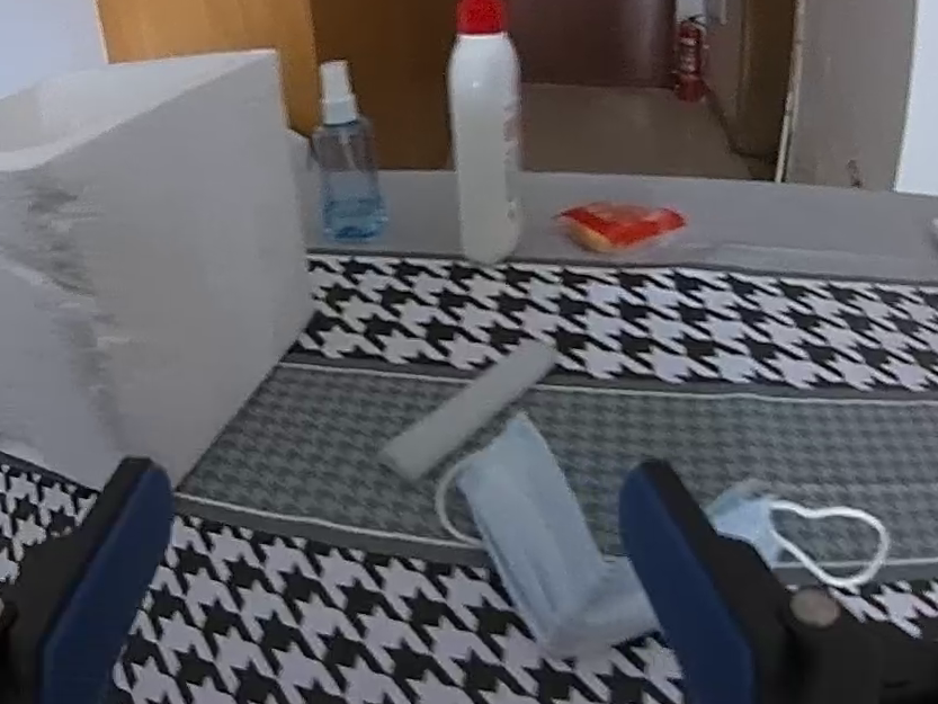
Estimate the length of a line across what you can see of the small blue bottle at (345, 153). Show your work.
Physical size ~ 13.1 cm
Endpoints: (332, 62), (358, 242)
Size in pixels = sqrt((358 - 332)**2 + (242 - 62)**2) = 182 px
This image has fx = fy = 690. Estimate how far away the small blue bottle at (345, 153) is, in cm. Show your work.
Distance from the camera = focal length * physical size / size in pixels = 690 * 13.1 / 182 = 49.7 cm
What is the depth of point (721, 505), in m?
0.228
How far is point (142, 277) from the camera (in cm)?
26.0
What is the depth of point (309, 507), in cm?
28.1
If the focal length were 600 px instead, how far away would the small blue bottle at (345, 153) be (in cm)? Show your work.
Distance from the camera = focal length * physical size / size in pixels = 600 * 13.1 / 182 = 43.2 cm
